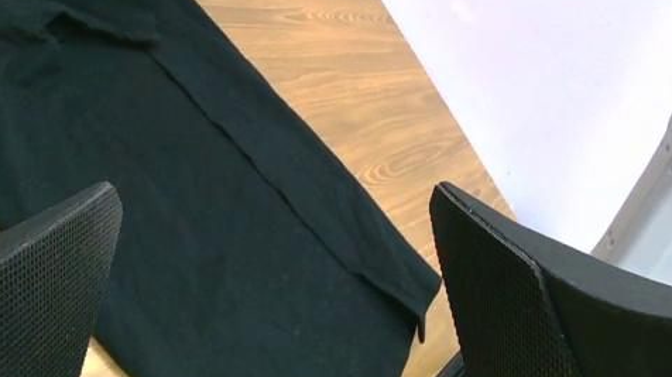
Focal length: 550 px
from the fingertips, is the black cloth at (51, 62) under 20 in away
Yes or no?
yes

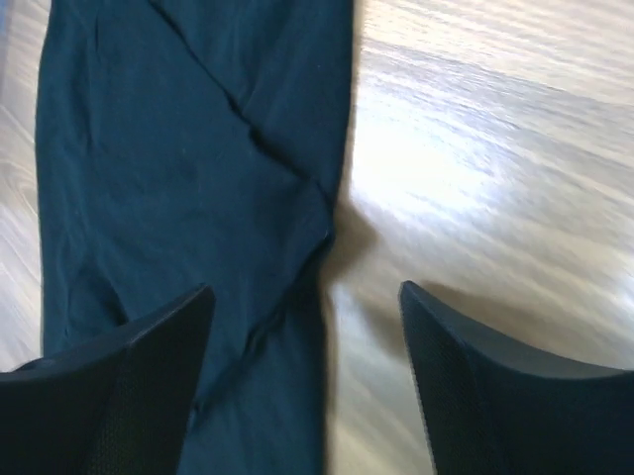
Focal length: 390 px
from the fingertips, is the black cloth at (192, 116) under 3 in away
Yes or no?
no

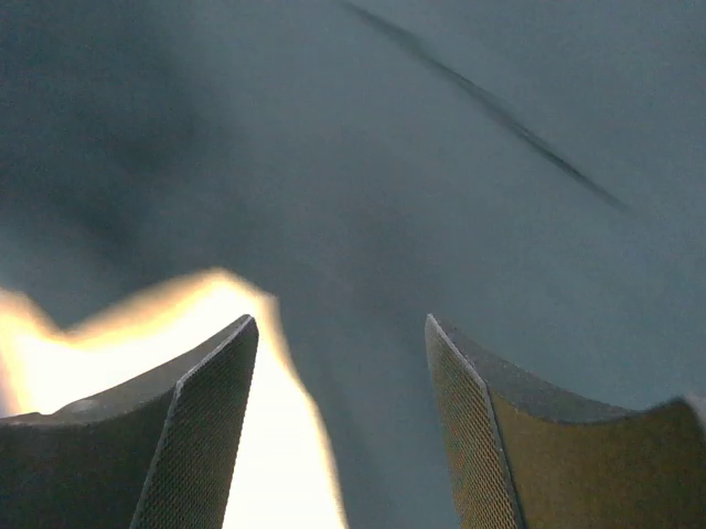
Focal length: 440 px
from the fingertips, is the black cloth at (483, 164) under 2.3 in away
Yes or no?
no

